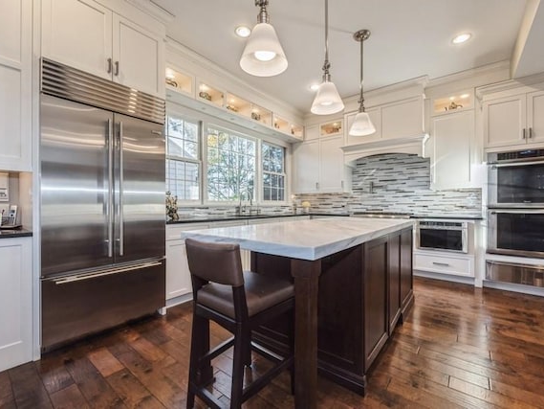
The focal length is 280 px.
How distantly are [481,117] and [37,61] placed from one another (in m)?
4.62

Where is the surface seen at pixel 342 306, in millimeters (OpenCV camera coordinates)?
(408, 588, 1623)

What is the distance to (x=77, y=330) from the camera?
6.55ft

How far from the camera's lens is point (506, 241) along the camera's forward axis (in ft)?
11.0

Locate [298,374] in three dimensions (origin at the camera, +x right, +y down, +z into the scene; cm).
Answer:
(12, 77, 126)

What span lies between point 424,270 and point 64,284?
163 inches

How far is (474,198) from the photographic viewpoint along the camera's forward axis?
3937 millimetres

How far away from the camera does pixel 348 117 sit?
15.1 ft

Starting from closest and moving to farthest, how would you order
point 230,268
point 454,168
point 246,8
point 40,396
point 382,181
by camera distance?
point 230,268 < point 40,396 < point 246,8 < point 454,168 < point 382,181

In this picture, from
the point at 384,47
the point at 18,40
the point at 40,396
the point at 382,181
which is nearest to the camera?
the point at 40,396

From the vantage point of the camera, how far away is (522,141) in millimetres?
3276

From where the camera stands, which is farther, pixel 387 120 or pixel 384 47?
pixel 387 120

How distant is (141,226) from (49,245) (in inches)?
25.8

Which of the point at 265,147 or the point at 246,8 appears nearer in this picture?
the point at 246,8

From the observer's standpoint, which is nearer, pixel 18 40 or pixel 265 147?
pixel 18 40

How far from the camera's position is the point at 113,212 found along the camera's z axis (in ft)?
7.17

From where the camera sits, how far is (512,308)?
2.84 metres

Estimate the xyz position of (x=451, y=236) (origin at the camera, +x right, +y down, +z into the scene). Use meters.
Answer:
(2.33, 0.41, 3.68)

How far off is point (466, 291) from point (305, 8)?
3561mm

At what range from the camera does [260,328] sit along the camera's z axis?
6.41 feet

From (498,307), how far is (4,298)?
4166 mm

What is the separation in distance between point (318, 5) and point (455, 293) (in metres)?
3.39

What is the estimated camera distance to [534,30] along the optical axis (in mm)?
2421
